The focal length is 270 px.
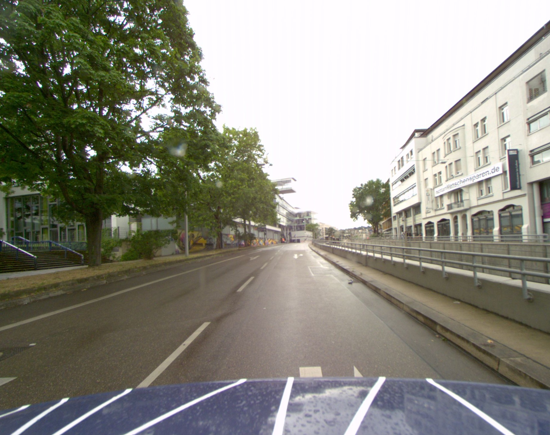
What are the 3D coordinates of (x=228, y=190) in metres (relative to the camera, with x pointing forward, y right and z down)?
(25.70, -4.23, -2.36)

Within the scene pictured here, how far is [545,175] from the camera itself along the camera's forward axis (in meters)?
22.8

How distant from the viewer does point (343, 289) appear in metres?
8.12

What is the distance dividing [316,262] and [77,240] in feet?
82.4

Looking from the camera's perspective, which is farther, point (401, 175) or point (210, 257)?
point (401, 175)

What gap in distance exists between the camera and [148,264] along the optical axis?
16359mm

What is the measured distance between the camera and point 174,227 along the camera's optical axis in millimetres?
34843

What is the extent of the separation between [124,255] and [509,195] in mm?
39135

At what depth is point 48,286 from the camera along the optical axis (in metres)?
9.62

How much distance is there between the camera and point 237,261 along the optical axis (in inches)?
798

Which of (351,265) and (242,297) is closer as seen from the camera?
(242,297)

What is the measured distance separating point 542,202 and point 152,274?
3307cm

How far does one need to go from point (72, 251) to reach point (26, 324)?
20.9 m

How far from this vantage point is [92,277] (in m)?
11.9

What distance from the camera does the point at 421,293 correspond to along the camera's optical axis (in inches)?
253

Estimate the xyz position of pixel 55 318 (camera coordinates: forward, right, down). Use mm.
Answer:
(6491, -5145, 2403)

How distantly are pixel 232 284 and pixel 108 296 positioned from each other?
13.2ft

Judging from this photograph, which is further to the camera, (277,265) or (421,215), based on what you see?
(421,215)

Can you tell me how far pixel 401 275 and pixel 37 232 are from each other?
50.1 metres

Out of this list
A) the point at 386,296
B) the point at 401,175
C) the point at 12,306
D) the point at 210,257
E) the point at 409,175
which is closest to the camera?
the point at 386,296

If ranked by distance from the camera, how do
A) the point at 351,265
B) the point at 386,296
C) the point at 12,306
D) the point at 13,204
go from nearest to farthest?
the point at 386,296 < the point at 12,306 < the point at 351,265 < the point at 13,204

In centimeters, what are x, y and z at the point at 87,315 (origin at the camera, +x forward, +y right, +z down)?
(678, -462, 244)

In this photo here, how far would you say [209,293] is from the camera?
8617mm
